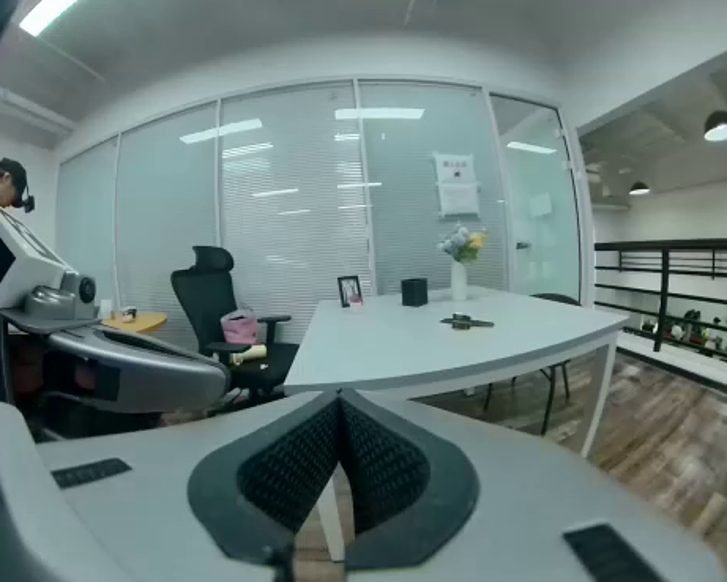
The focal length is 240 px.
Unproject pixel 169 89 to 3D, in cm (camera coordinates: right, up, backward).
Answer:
(-164.6, 174.3, -125.2)

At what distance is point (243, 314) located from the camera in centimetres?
139.7

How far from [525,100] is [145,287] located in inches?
144.22

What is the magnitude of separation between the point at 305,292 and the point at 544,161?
234.2 centimetres

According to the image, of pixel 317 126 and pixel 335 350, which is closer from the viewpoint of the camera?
pixel 335 350

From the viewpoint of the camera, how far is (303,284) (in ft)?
5.25

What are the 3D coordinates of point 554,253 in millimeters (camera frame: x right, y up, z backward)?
(1689, 305, -1818)

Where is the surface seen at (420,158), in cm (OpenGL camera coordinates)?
(42.5, 94.5, -156.3)

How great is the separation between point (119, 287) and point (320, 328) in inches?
79.40

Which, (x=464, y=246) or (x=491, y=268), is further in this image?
(x=491, y=268)

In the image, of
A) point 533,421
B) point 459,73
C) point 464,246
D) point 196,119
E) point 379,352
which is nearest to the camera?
point 379,352

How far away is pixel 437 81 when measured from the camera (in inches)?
57.60

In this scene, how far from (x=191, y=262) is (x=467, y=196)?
2.10m

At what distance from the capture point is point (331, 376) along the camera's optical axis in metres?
0.47

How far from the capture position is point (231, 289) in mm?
1469

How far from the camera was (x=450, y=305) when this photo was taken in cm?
102.0

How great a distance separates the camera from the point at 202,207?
1.45 m

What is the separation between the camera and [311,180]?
1.51m

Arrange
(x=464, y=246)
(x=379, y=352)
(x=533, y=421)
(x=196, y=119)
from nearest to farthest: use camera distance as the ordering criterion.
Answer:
(x=379, y=352) → (x=464, y=246) → (x=533, y=421) → (x=196, y=119)

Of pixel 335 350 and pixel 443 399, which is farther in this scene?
pixel 443 399

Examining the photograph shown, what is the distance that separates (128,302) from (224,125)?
1.66 meters

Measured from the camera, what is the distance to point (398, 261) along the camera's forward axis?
1643 millimetres

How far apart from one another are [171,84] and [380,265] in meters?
2.43
